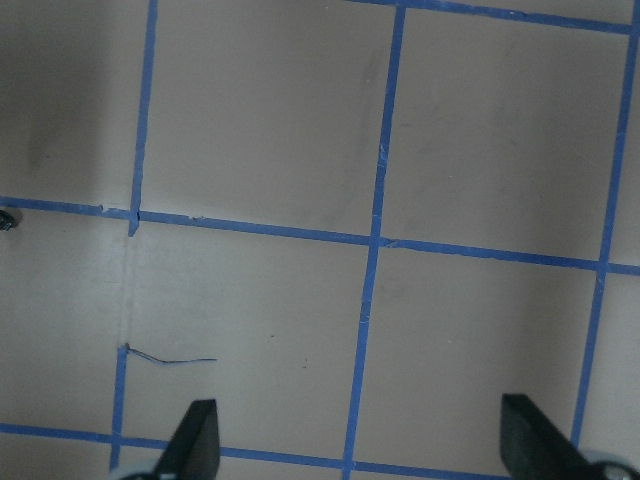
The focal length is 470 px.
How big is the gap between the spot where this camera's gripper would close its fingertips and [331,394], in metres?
0.346

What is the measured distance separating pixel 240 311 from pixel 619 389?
410mm

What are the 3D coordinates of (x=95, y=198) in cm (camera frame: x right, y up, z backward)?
(-23.1, 4.2, -47.4)

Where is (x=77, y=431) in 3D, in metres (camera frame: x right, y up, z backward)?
(-0.260, -0.203, -0.492)

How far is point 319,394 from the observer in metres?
0.490

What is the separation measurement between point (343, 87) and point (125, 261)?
285 millimetres

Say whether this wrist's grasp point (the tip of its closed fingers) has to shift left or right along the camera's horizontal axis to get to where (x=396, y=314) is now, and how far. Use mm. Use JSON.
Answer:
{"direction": "right", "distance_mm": 66}

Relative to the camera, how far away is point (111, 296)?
481 millimetres

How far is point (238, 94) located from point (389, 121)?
154mm

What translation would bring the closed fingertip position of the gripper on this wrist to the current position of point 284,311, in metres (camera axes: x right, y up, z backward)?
(-0.051, -0.017, -0.323)

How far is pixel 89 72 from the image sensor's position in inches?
18.29

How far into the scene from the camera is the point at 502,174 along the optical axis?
1.558ft

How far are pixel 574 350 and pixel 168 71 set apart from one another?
507 mm

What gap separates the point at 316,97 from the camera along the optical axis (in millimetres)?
468

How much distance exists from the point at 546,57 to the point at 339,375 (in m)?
0.387

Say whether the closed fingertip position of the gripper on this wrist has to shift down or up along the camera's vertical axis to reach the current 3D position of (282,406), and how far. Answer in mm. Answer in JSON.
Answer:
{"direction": "down", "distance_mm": 118}

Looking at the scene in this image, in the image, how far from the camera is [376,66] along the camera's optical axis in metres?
0.466

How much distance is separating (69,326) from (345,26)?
41.7cm

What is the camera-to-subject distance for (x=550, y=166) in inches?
18.69

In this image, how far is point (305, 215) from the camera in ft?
1.564

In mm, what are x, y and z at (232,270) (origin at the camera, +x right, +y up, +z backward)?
(-92, -31, -480)

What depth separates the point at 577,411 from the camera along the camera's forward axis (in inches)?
19.42
